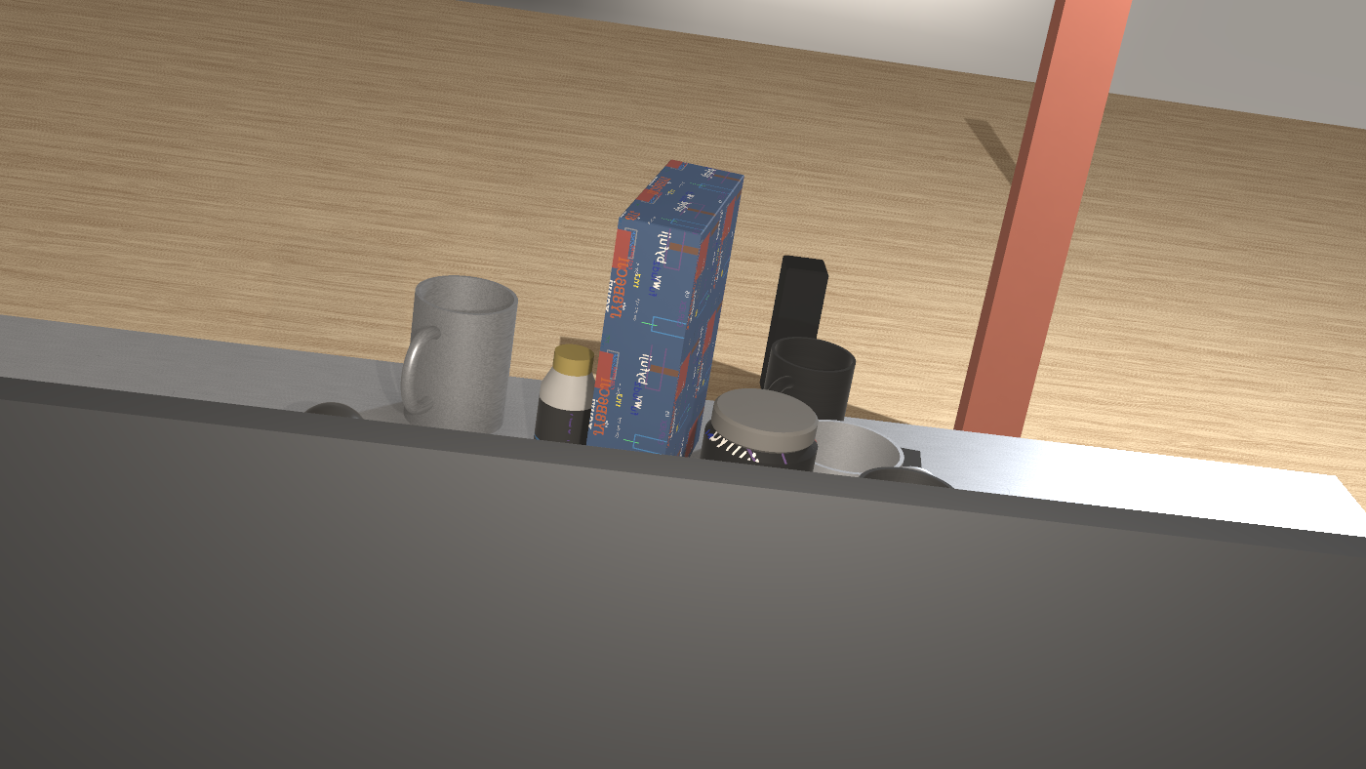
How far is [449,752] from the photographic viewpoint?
766mm

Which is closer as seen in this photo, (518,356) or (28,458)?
(28,458)

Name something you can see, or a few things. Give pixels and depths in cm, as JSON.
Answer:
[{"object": "box", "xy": [664, 310], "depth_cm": 122.2}]

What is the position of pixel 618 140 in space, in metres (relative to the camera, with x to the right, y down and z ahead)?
(-0.165, -0.623, 4.485)

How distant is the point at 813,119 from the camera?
16.275 ft

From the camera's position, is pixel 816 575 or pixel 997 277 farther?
pixel 997 277

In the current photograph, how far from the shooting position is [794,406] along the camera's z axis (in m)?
1.154

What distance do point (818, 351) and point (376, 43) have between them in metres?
3.782

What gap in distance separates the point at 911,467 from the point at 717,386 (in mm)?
1907

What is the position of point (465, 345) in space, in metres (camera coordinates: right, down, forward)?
(-0.165, -0.029, 1.336)

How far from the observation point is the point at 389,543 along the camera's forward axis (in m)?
0.722

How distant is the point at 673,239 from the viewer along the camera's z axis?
1.201 meters

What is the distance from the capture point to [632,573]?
2.405 ft

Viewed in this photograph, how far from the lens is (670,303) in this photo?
1219mm

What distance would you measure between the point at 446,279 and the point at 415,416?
11.1 cm

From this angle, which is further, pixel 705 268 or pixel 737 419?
pixel 705 268

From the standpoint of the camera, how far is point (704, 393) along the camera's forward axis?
1.400 metres

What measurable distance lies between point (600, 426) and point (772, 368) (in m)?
0.210
